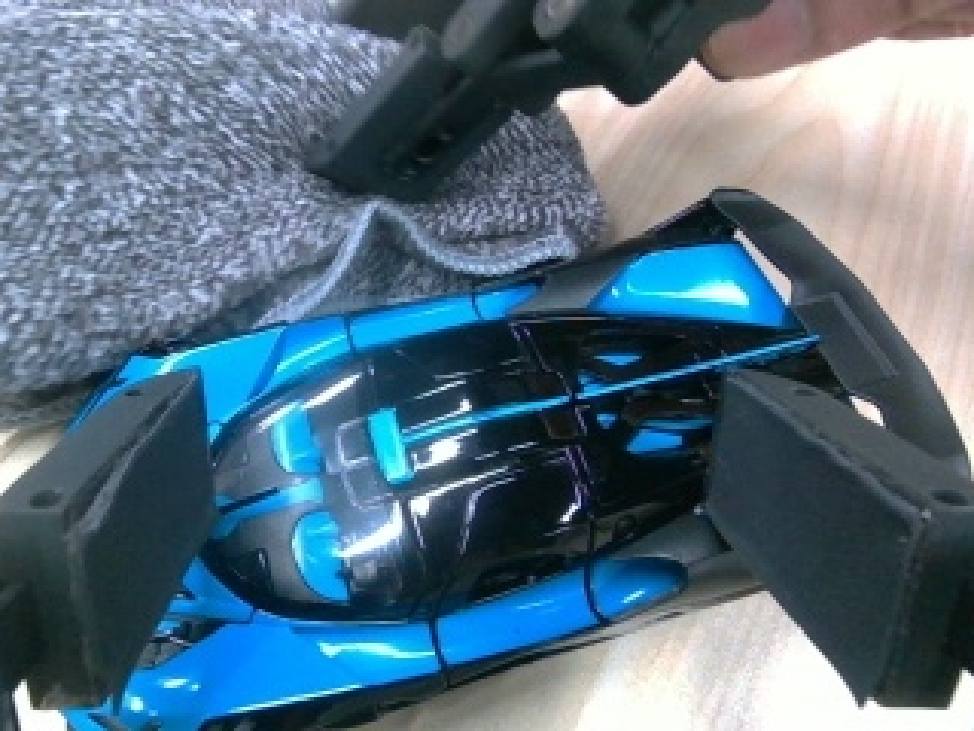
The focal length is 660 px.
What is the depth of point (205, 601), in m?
0.097
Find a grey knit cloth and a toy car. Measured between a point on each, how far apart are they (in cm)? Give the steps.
Grey knit cloth: pixel (56, 202), depth ≈ 10.8 cm
Toy car: pixel (461, 437), depth ≈ 9.8 cm
Offset in the image plane ≈ 7.5 cm
Depth offset = 10.8 - 9.8 = 1.0 cm
Straight-line distance = sqrt(offset in the image plane^2 + depth offset^2) = sqrt(7.5^2 + 1.0^2) = 7.6 cm
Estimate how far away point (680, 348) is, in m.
0.112
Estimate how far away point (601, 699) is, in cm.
11.2
